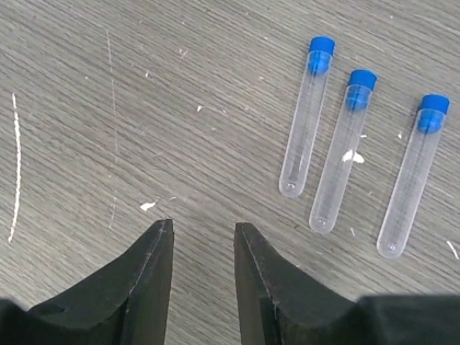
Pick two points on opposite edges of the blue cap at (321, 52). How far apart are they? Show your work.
True span ≈ 1.9 cm
Opposite edges: (319, 74), (323, 36)
Span in the image = √((323 − 319)² + (74 − 36)²) = 38 px
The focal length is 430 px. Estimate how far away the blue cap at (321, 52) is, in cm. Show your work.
Distance = focal length × true span / span in the image = 430 × 1.9 / 38 = 21.5 cm
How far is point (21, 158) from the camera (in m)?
0.23
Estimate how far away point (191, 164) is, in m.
0.22
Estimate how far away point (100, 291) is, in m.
0.08
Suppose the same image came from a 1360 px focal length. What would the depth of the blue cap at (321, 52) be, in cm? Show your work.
Distance = focal length × true span / span in the image = 1360 × 1.9 / 38 = 68.0 cm
